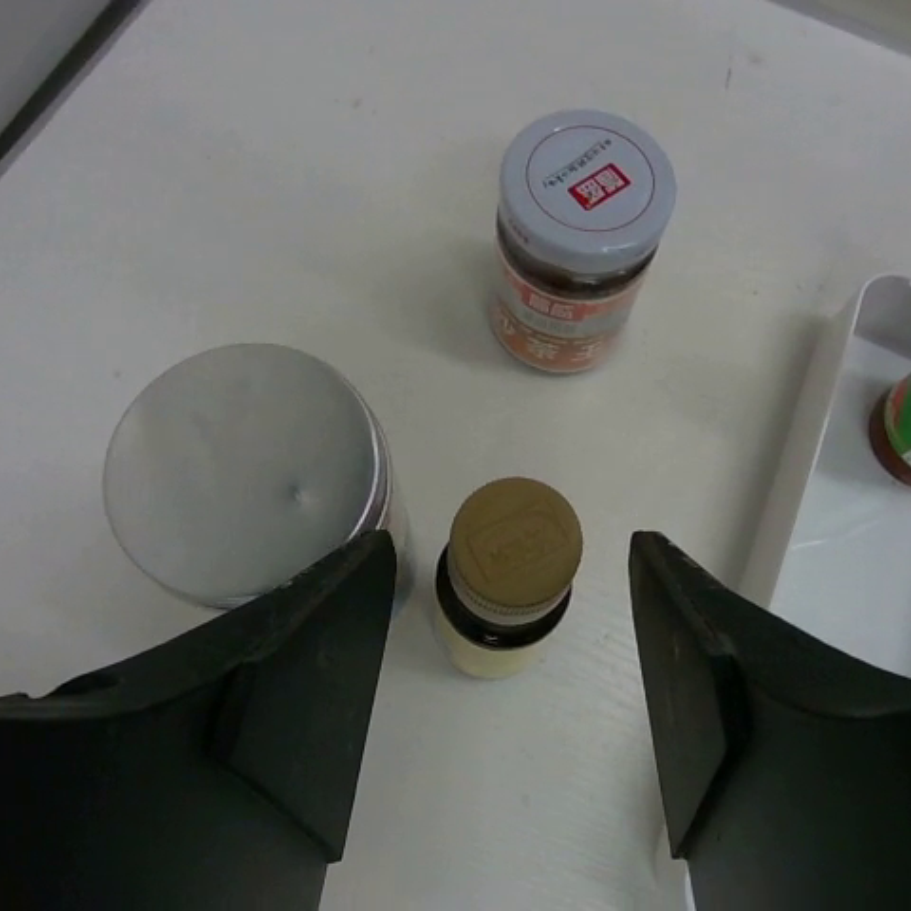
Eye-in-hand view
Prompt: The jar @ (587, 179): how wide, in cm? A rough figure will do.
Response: 6 cm

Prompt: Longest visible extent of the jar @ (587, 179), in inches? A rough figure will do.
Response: 4 in

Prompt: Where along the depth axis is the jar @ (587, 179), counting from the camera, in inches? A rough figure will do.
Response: 10 in

